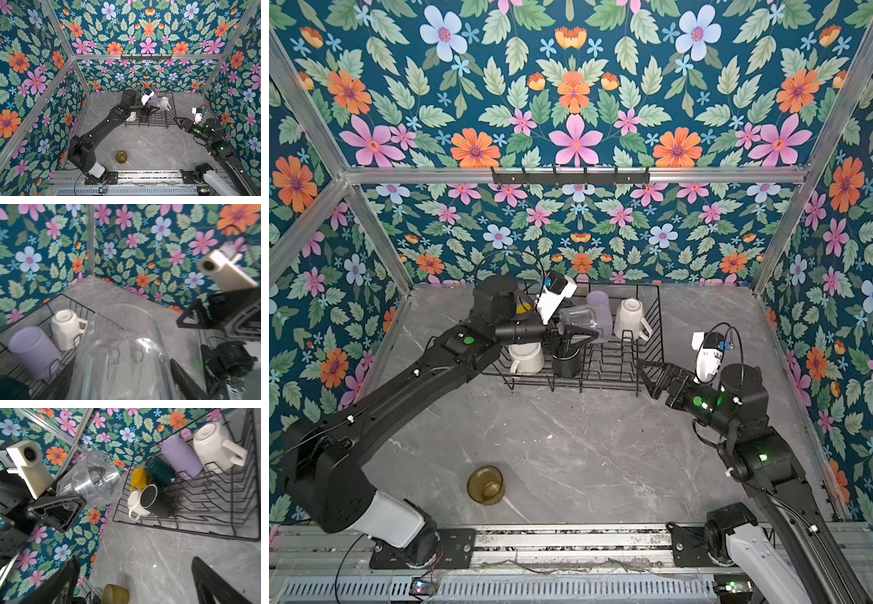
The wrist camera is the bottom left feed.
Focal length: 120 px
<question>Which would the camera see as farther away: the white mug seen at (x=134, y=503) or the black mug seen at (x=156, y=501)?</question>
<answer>white mug</answer>
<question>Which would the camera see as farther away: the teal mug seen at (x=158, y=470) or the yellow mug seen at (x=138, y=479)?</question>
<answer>yellow mug</answer>
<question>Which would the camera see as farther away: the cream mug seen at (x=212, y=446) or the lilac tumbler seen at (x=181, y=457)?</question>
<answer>lilac tumbler</answer>
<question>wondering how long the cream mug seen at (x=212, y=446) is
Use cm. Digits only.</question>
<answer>12.8</answer>
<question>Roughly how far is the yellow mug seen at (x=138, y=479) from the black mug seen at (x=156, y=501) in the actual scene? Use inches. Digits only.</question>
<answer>6.4</answer>
